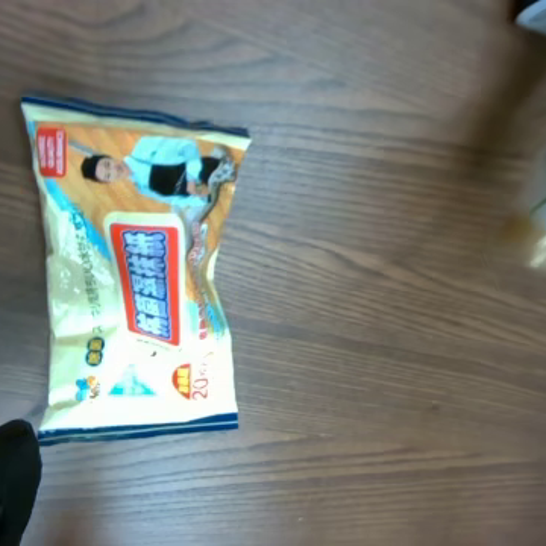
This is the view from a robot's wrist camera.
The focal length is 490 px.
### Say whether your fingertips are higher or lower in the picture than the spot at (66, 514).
higher

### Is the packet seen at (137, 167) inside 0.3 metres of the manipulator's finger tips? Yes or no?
yes

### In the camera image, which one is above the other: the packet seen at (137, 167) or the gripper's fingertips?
the packet seen at (137, 167)

